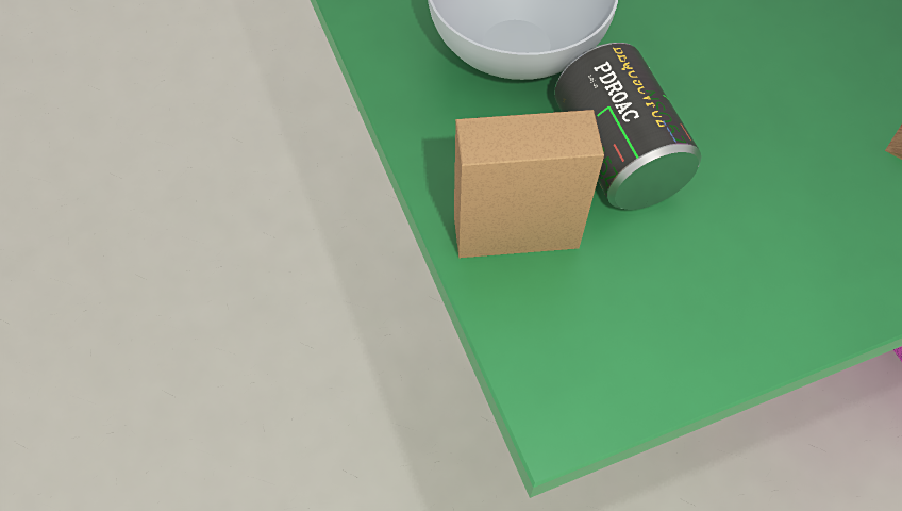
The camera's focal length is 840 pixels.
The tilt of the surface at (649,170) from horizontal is 90 degrees.
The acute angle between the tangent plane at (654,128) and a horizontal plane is 0 degrees.
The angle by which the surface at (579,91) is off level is 54 degrees.
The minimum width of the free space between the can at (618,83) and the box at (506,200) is 0.017 metres.
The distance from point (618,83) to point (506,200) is 0.133 metres.
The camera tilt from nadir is 30 degrees.
